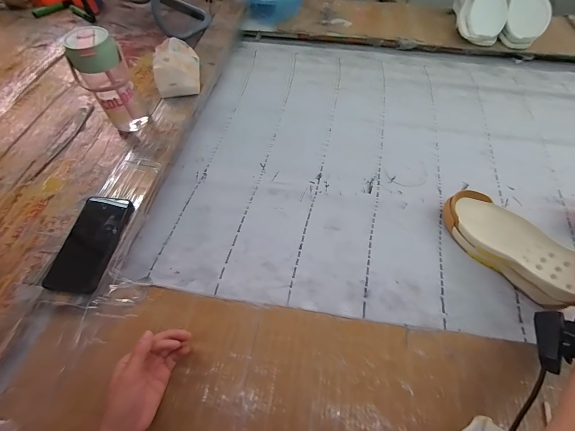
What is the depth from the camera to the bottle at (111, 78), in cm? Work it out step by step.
Opposite edges: (82, 26), (128, 132)
Actual span across the view ≈ 23.6 cm
Apparent span = √((128 − 82)² + (132 − 26)²) = 116 px
Focal length ≈ 280 px
Depth = focal length × actual span ÷ apparent span = 280 × 23.6 ÷ 116 = 57.0 cm
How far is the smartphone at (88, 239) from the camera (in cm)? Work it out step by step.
Opposite edges: (117, 198), (65, 292)
Actual span across the view ≈ 17.8 cm
Apparent span = √((117 − 65)² + (292 − 198)²) = 107 px
Depth = focal length × actual span ÷ apparent span = 280 × 17.8 ÷ 107 = 46.6 cm
